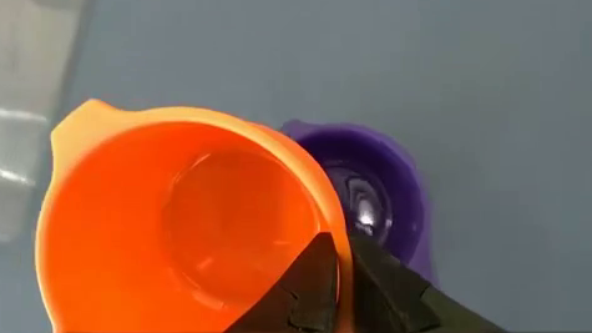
Q1. Is the gap between the camera and the point at (95, 96) smaller than 60 cm? Yes or no?
A1. Yes.

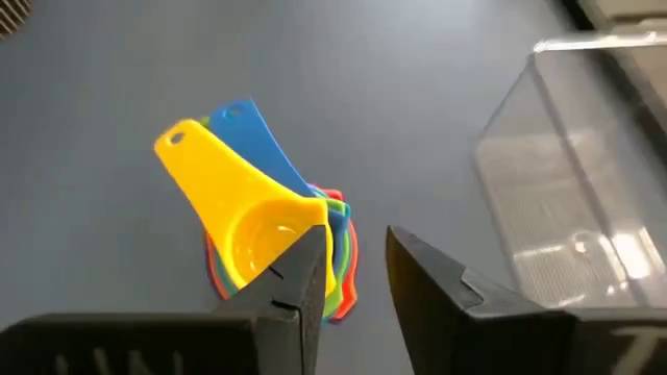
Q2. Is the gap between the camera and the point at (184, 34) smaller than 21 cm? Yes or no?
A2. No.

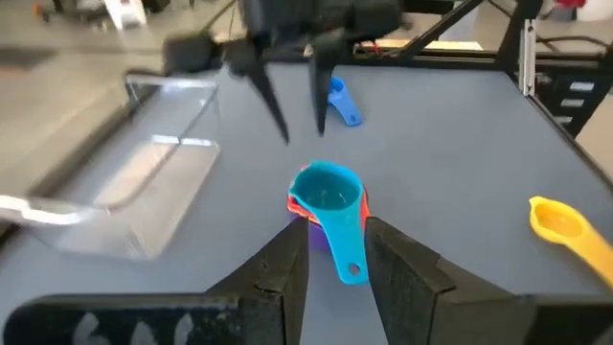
Q3. Is the gap between the camera and the point at (308, 92) smaller than 30 cm? Yes or no?
A3. No.

